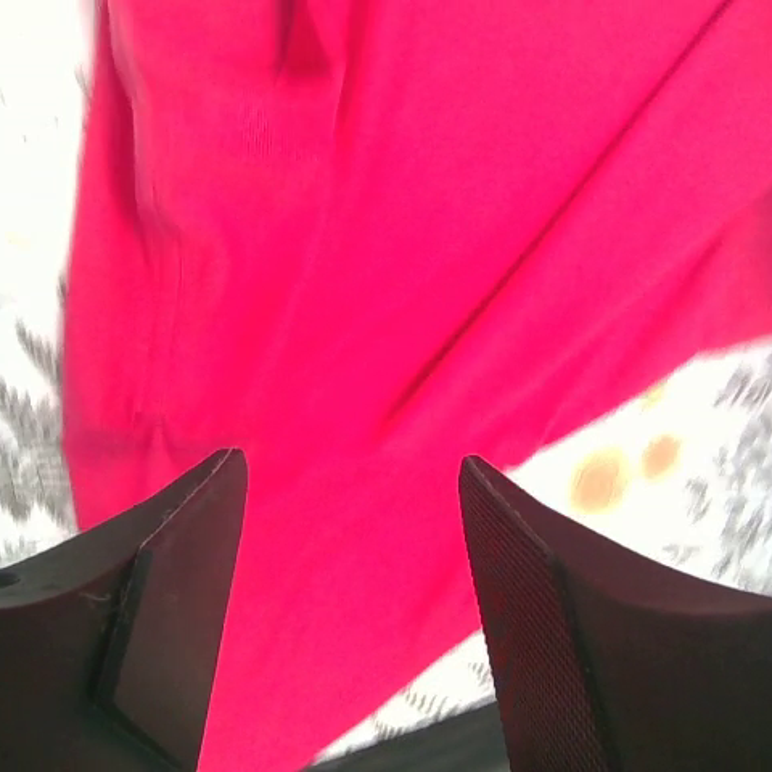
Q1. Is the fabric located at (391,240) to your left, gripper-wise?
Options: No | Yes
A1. No

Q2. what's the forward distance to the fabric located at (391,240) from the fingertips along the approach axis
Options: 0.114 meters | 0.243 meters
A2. 0.114 meters

